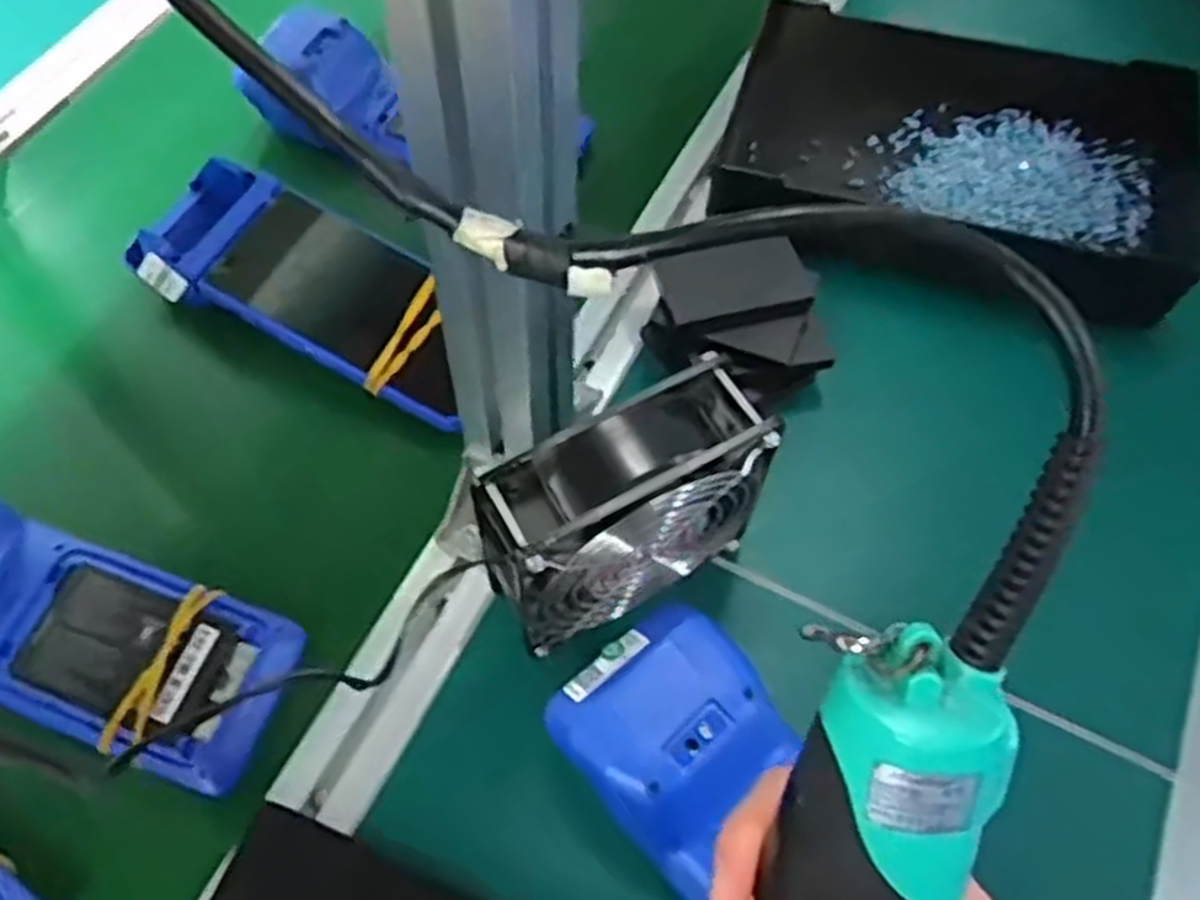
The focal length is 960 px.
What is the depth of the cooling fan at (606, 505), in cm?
41.6
